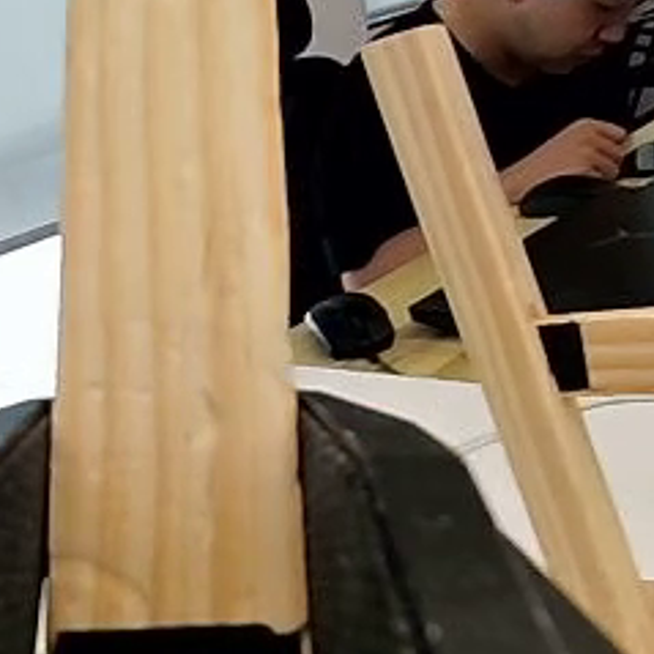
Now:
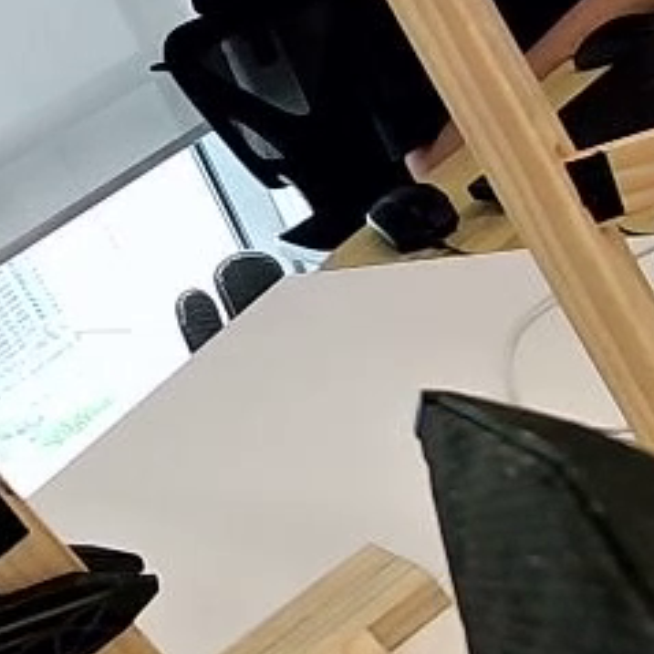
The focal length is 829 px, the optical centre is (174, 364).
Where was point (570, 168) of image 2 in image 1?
[542, 331]
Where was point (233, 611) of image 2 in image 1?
out of view
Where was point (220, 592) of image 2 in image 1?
out of view
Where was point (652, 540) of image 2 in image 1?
on the gripper
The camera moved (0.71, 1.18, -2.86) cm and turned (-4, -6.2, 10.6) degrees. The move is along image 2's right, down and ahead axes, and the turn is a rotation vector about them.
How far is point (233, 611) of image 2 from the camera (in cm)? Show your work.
In image 1: out of view, so can't triangulate
Depth by eye ≈ 38.1 cm
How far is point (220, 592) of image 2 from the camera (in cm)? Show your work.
In image 1: out of view, so can't triangulate
Depth by eye ≈ 39.8 cm
